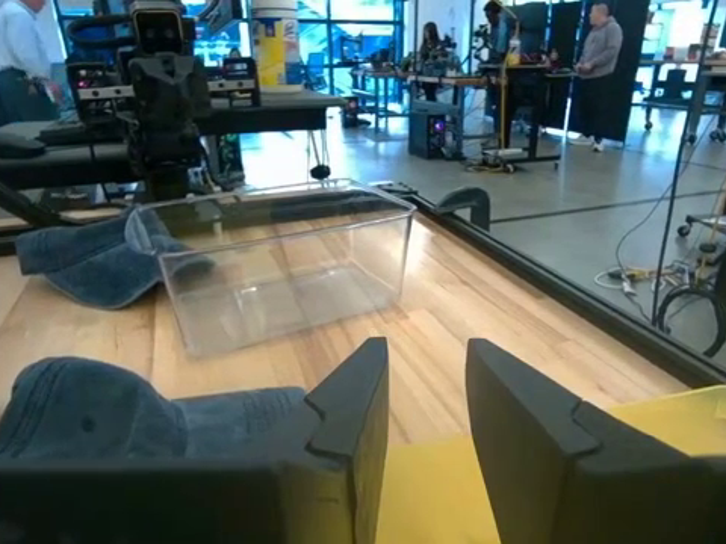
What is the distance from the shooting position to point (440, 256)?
625 millimetres

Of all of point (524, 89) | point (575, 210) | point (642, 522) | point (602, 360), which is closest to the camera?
point (642, 522)

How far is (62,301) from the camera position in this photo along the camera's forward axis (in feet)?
1.72

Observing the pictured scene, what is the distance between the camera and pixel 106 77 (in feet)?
1.66

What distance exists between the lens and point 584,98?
176.63 inches

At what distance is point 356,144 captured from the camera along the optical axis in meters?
5.31

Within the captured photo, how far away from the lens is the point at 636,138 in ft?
16.65

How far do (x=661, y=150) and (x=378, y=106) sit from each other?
3004mm

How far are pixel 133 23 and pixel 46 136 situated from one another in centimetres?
65.9

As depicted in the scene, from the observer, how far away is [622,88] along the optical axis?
14.192 feet

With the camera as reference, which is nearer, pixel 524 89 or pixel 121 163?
pixel 121 163

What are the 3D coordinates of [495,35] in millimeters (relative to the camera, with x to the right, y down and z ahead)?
(1127, -2008, 4105)

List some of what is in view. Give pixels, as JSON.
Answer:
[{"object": "clear bin", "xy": [283, 265]}]

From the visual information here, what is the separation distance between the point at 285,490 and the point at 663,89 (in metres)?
5.77

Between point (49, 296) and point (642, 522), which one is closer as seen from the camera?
point (642, 522)

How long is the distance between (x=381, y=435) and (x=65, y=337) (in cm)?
46.5

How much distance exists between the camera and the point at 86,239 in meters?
0.51

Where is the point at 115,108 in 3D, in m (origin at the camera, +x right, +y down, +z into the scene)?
(-0.254, -0.169, 0.516)
